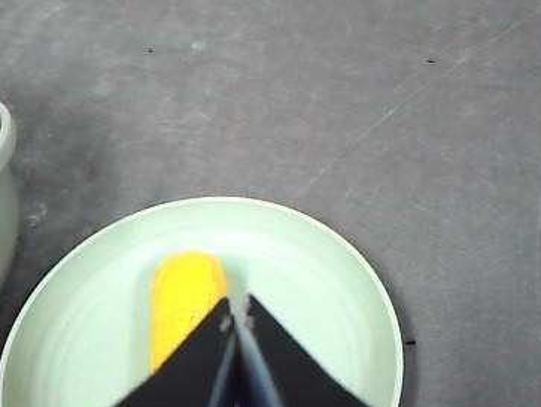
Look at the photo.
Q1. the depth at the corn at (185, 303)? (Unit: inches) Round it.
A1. 13

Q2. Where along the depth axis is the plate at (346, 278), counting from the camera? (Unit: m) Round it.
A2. 0.37

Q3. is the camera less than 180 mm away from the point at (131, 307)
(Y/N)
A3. N.

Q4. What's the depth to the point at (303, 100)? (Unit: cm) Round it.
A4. 50

